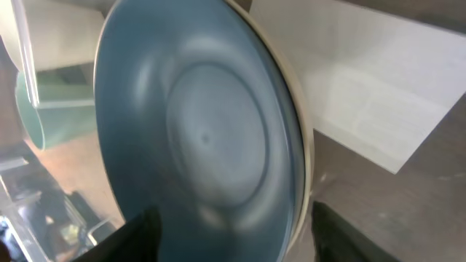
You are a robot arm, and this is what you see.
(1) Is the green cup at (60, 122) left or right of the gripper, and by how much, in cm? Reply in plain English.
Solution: The lateral shift required before the jaws line up with the green cup at (60, 122) is 18.2 cm to the left.
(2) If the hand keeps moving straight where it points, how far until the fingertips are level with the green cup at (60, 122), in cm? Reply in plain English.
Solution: Projected onto the approach axis, the distance from the fingertips to the green cup at (60, 122) comes to 15.7 cm.
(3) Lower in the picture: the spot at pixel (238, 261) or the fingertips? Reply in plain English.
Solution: The spot at pixel (238, 261) is lower in the picture.
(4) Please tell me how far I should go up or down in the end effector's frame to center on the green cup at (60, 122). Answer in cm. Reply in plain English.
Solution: For the arm to point straight at the green cup at (60, 122), its up/down shift in the gripper's frame is 2.5 cm down.
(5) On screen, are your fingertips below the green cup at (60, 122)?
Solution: Yes.
